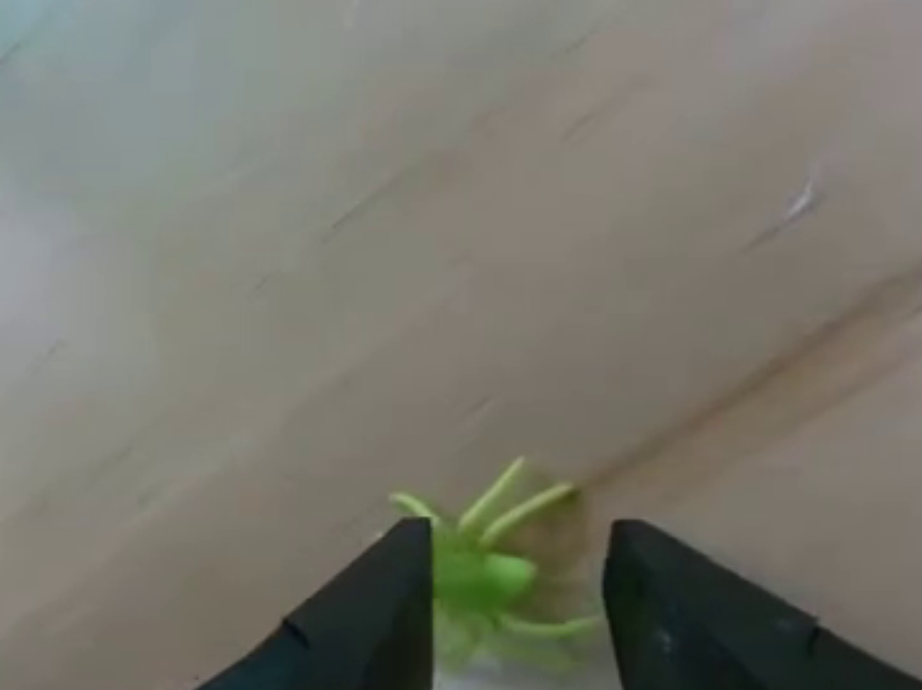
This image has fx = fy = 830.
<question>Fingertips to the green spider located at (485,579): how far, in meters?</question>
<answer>Roughly 0.007 meters</answer>
